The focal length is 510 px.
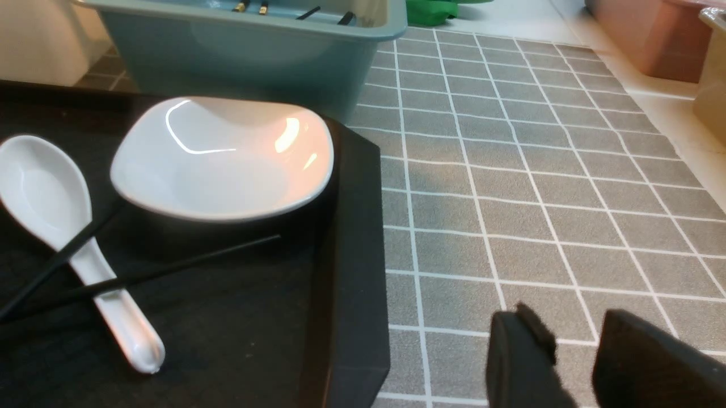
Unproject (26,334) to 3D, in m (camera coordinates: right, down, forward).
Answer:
(-0.166, 0.058, 0.247)

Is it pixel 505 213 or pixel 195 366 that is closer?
pixel 195 366

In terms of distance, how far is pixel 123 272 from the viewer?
28.3cm

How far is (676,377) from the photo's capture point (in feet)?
0.281

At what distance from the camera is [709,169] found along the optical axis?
46.5cm

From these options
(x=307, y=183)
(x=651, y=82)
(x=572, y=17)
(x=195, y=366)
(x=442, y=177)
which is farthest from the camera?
(x=572, y=17)

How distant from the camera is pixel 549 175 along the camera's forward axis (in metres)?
0.422

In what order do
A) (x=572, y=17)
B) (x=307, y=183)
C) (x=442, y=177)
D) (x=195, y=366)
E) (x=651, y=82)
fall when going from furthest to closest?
1. (x=572, y=17)
2. (x=651, y=82)
3. (x=442, y=177)
4. (x=307, y=183)
5. (x=195, y=366)

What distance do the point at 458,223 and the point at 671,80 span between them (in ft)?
1.375

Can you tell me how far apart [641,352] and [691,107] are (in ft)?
1.880

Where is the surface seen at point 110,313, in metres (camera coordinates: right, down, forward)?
(-0.127, 0.048, 0.251)

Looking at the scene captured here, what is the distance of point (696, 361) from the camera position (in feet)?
0.288

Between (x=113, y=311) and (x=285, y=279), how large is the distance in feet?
0.288

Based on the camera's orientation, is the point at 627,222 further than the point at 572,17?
No

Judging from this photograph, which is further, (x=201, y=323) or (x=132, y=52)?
(x=132, y=52)

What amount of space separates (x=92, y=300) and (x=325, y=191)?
146 mm

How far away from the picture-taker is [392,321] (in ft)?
0.956

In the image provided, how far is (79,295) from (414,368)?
0.555 ft

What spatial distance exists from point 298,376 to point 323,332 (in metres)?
0.025

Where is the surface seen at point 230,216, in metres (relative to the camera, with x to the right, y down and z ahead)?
(-0.079, 0.002, 0.284)

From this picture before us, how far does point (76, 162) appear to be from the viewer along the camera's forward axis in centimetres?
34.6

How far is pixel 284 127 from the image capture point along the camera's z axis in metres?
0.372

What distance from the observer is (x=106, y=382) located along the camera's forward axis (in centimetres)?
23.4
